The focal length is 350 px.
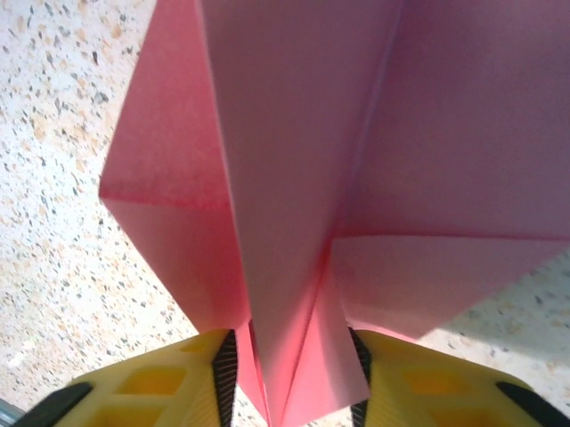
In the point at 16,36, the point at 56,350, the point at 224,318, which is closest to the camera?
the point at 224,318

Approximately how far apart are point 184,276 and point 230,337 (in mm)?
21

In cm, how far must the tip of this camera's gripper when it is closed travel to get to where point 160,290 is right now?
6.8

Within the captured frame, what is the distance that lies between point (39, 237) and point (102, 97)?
0.082 metres

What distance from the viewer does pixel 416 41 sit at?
6.9cm

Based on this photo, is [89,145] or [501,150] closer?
[501,150]

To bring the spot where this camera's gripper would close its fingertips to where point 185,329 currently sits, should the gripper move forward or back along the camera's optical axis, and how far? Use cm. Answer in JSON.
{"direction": "forward", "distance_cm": 4.8}

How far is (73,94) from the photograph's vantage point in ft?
0.382

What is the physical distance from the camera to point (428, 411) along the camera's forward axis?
0.184 feet

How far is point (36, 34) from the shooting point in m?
0.112

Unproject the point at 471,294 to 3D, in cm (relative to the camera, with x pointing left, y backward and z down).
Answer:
(-4.5, -8.5, 1.9)

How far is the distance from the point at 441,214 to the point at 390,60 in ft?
0.111

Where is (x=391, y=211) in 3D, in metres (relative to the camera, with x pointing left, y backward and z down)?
(-0.024, -0.078, -0.001)

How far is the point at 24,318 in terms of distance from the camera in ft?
0.618

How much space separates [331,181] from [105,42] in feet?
0.278

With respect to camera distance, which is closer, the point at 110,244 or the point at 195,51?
the point at 195,51

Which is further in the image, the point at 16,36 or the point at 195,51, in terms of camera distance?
the point at 16,36

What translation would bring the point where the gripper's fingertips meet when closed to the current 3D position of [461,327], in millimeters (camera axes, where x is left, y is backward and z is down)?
(-48, -3, -4)

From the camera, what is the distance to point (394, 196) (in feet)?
0.252

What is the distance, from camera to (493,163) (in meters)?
0.072

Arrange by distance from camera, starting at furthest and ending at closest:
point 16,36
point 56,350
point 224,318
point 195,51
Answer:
point 56,350 > point 16,36 > point 224,318 > point 195,51

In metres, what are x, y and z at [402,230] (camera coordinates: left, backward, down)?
(-0.026, -0.079, 0.003)

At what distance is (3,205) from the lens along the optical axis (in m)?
0.156

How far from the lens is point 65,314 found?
0.563 feet

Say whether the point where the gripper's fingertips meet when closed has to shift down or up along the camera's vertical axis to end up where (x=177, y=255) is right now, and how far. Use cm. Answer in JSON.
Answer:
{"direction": "up", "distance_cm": 2.6}

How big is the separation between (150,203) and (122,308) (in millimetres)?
101
